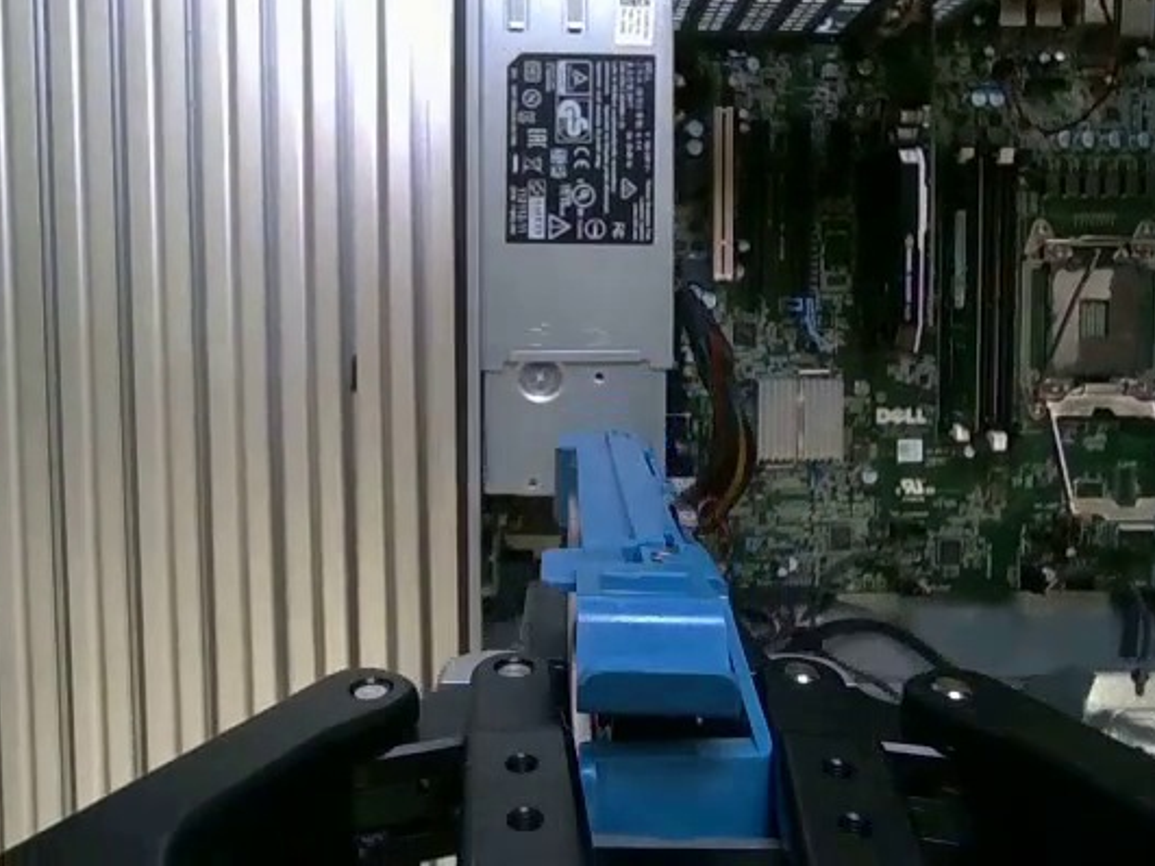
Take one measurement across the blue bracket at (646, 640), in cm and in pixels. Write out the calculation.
Real span ≈ 2.1 cm
Opposite edges: (572, 655), (733, 624)
Apparent span = sqrt((733 - 572)^2 + (655 - 624)^2) = 164 px
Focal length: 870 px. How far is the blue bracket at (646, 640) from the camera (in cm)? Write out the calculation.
Distance = focal length * real span / apparent span = 870 * 2.1 / 164 = 11.1 cm
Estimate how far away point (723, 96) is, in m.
0.44
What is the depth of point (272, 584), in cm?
47.5
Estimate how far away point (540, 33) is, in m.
0.29
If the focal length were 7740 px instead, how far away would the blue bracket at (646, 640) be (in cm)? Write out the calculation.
Distance = focal length * real span / apparent span = 7740 * 2.1 / 164 = 99.1 cm
